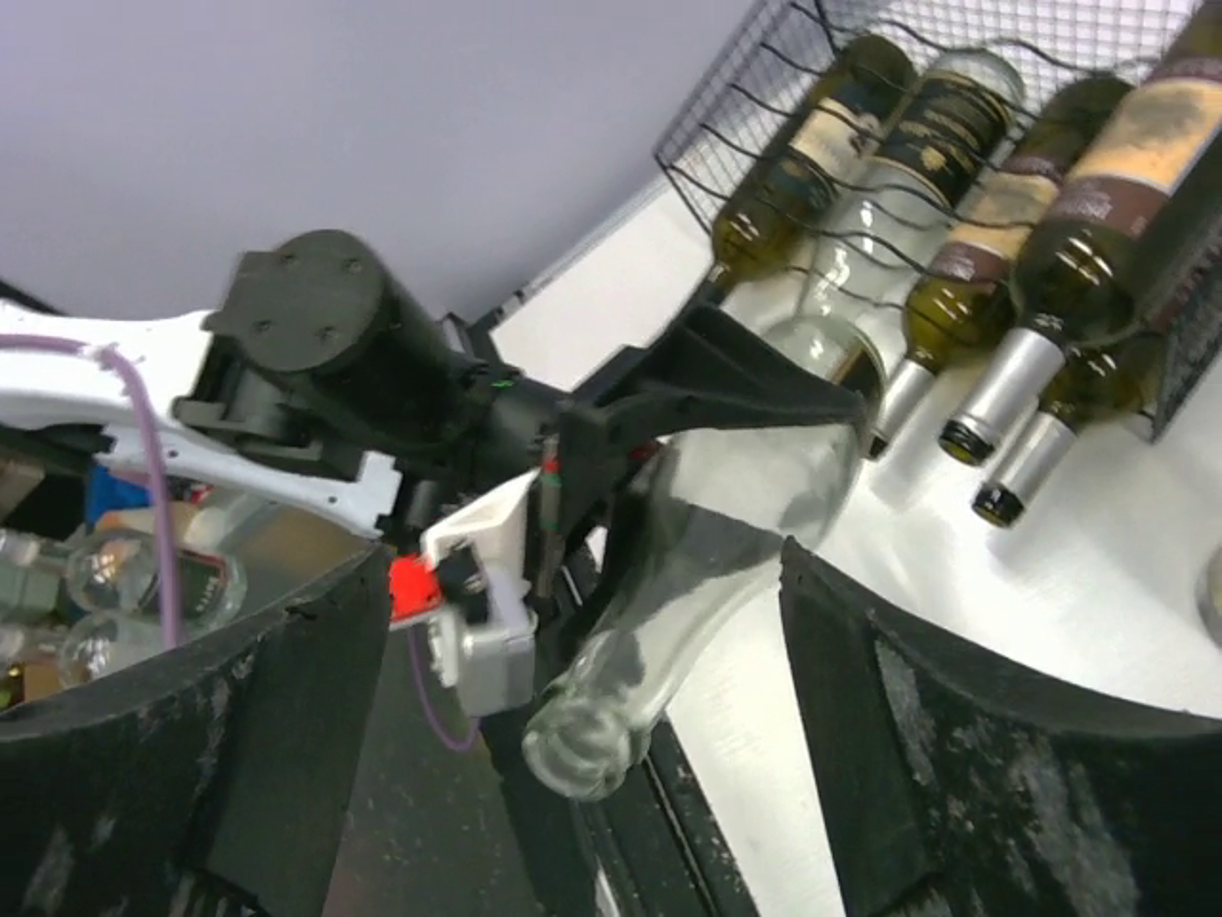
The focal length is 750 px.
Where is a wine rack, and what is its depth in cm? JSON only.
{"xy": [1058, 42], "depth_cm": 59.3}
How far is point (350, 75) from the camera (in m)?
0.620
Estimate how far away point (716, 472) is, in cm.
28.0
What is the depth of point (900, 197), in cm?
53.8
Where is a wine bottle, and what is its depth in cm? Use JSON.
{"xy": [816, 151], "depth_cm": 58.5}
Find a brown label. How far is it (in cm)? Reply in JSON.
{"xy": [1165, 123], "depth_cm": 35.7}
